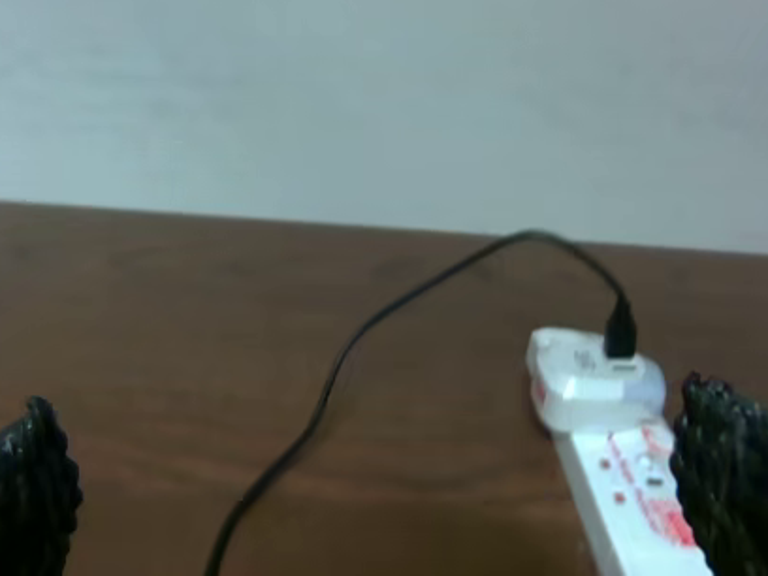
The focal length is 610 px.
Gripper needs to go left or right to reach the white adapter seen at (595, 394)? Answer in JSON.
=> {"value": "right"}
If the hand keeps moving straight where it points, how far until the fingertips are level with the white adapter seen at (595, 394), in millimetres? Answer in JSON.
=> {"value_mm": 193}
